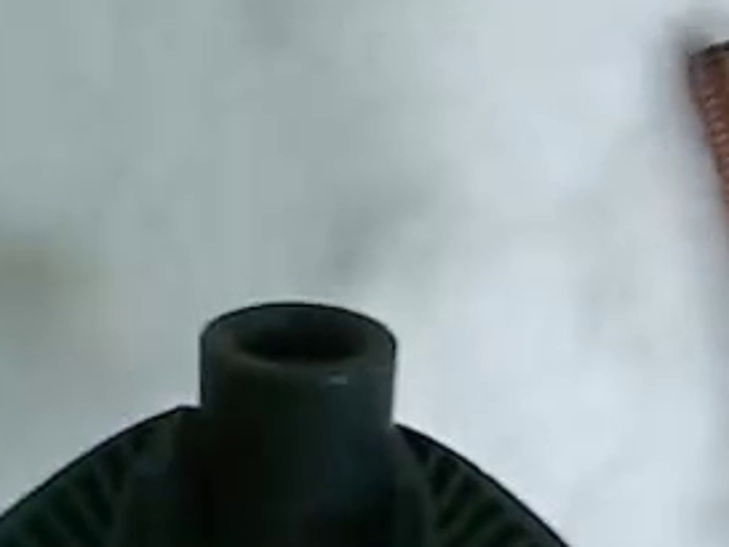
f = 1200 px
Query: how far is the black sleeve located at <297, 526> from point <214, 164> in real life
I need it in centimeters. Round it. Tell me briefly.
Result: The straight-line distance between point <214, 164> and the black sleeve located at <297, 526> is 5 centimeters.
Query: Quick one: depth of the black sleeve located at <297, 526>, in centimeters? Round it. Tell me briefly.
Result: Measured from the camera, the black sleeve located at <297, 526> is 12 centimeters away.
Query: What's the depth of point <153, 92> in this frame, in centimeters? Round it. Tell me briefly.
Result: Point <153, 92> is at a depth of 15 centimeters.
Query: So how far away from us is point <431, 508> in this picture, in centimeters? Round it. Tell me briefly.
Result: The depth of point <431, 508> is 12 centimeters.
Query: How far away from the viewer does point <660, 214> sit, in centimeters? Round it. Tell me briefly.
Result: Relative to the camera, point <660, 214> sits at a depth of 16 centimeters.
